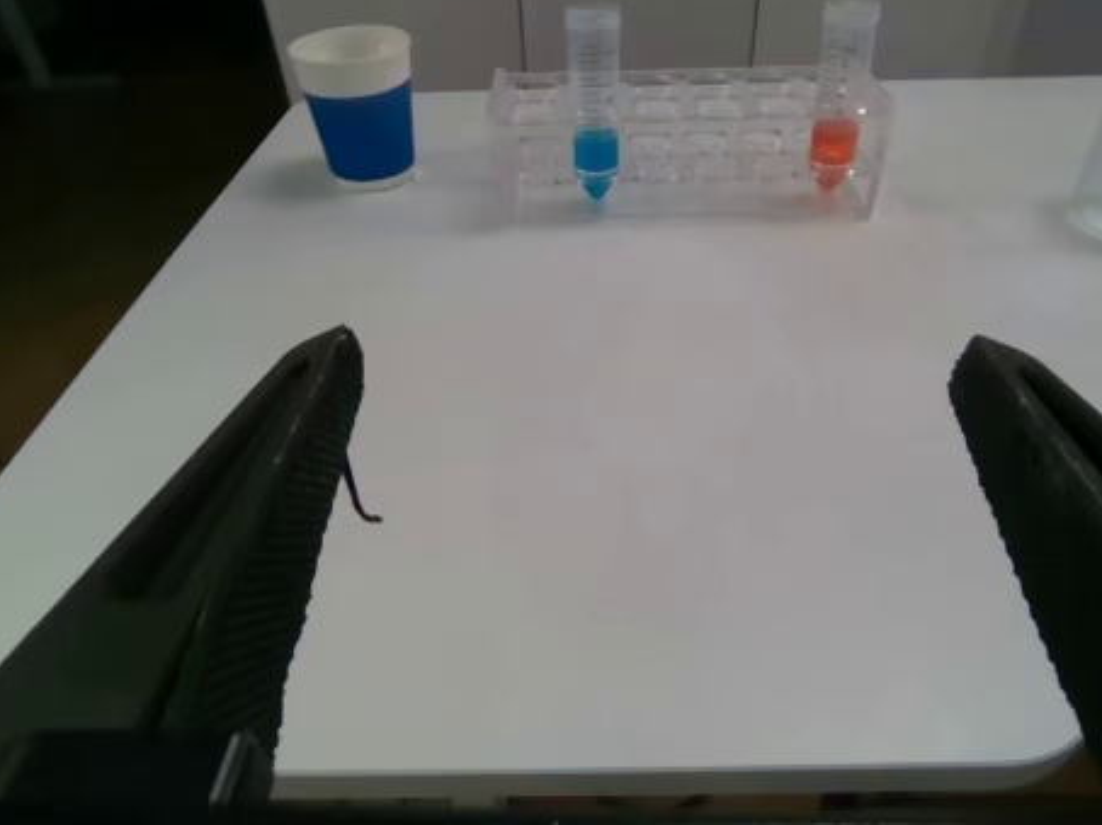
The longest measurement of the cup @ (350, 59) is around 106 mm.
